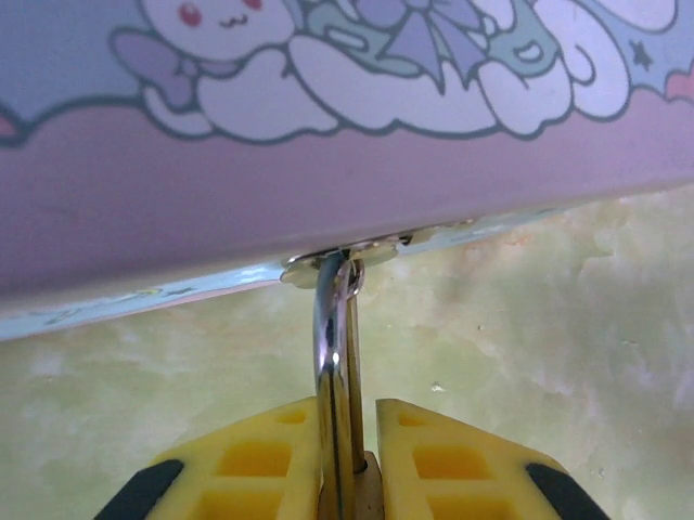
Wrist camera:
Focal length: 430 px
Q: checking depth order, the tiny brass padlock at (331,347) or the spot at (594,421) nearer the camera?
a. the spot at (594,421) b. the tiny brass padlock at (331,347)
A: b
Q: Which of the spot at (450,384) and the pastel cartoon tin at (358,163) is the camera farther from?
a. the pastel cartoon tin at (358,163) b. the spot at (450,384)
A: b
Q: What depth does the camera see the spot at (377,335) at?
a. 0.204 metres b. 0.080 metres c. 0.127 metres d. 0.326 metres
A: c
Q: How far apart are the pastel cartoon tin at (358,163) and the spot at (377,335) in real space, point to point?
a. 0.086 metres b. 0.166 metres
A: a
